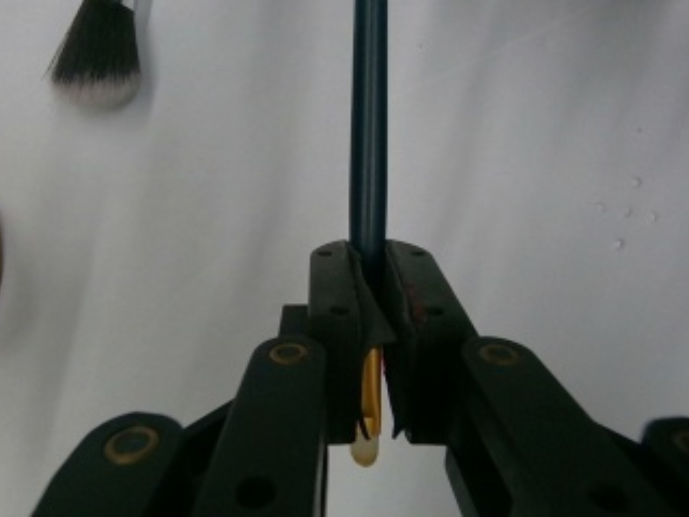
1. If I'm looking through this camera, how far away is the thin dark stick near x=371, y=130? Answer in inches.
3.9 inches
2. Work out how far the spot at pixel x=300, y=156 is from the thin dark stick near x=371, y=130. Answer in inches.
2.9 inches
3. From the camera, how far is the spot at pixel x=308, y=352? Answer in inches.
2.9 inches
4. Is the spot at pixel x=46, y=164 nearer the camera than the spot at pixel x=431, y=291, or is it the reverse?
The spot at pixel x=431, y=291
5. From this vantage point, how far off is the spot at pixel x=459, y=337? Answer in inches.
3.1 inches
